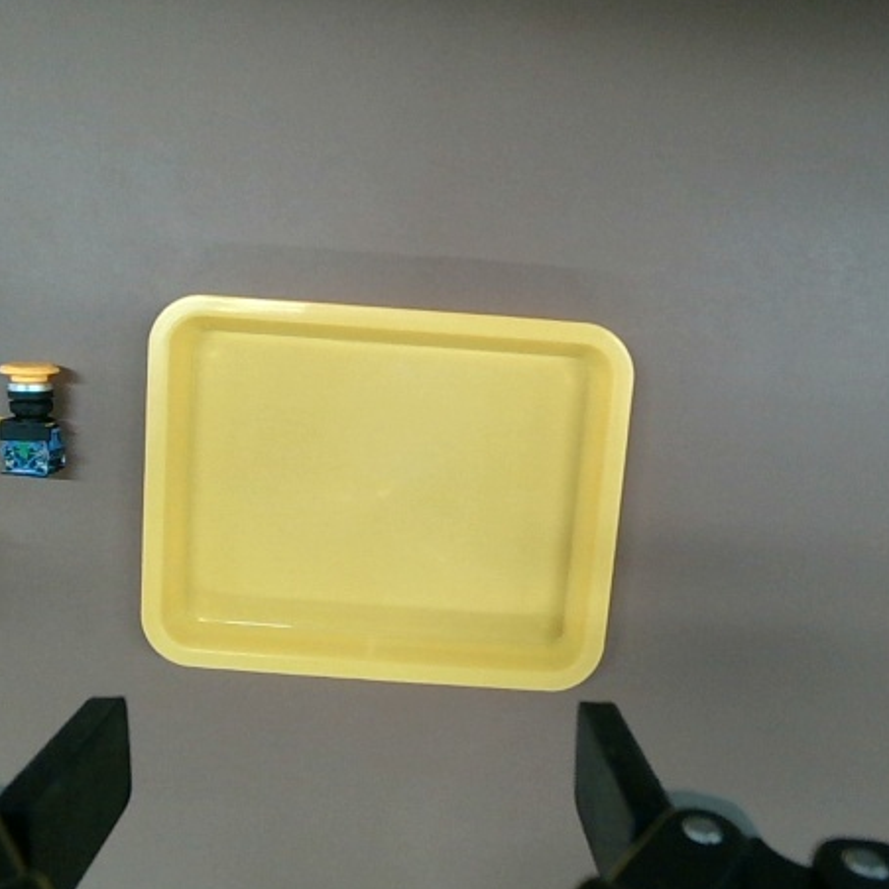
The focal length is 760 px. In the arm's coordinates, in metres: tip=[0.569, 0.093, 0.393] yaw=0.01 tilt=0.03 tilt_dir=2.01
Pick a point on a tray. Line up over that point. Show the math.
Tray: at (386, 490)
Going straight down, the gripper lands at: (398, 475)
Offset right in the image: about -0.009 m
Offset up in the image: about -0.011 m
Image right, in the arm's axes = (cos(yaw), sin(yaw)) = (cos(0.01), sin(0.01)) = (1.000, 0.010)
Image up, in the arm's axes = (-sin(yaw), cos(yaw)) = (-0.010, 1.000)
Move = offset right * image right + offset up * image up = -0.009 * (1.000, 0.010) + (-0.011) * (-0.010, 1.000) = (-0.009, -0.011) m
Target = tip + move = (0.569, 0.093) + (-0.009, -0.011) = (0.560, 0.082) m
Distance to move = sqrt((-0.009)^2 + (-0.011)^2) = 0.014 m
Lined up before the move (within 0.02 m)? 0.014 < 0.02, so yes
